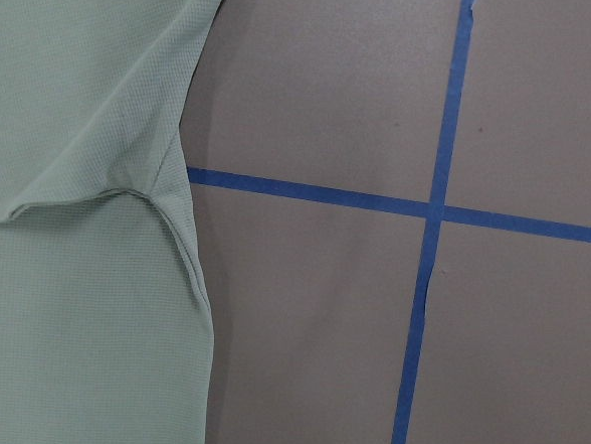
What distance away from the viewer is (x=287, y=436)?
301 mm

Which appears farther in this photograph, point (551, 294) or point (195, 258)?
point (551, 294)

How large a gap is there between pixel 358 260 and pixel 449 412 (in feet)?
0.385

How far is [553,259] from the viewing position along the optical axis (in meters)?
0.309

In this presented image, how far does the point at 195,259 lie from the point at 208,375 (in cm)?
7.5

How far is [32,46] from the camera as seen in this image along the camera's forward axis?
0.291m

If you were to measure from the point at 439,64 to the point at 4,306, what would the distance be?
0.318 m

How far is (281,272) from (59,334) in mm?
146

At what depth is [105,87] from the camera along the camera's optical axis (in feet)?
0.961

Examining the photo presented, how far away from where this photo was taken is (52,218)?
291 millimetres

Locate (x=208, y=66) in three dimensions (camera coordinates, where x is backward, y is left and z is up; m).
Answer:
(-0.299, 0.056, 0.099)

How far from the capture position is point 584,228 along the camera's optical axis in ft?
1.017

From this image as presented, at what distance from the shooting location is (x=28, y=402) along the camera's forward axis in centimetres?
29.0

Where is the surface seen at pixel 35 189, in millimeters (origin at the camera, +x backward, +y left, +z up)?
(-286, 161, 20)

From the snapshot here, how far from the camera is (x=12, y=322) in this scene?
28.9 cm

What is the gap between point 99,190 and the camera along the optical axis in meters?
0.286

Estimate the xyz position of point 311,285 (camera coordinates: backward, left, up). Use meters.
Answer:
(-0.302, -0.010, -0.041)

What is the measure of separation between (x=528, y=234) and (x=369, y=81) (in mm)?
145

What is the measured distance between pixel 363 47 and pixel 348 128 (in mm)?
53
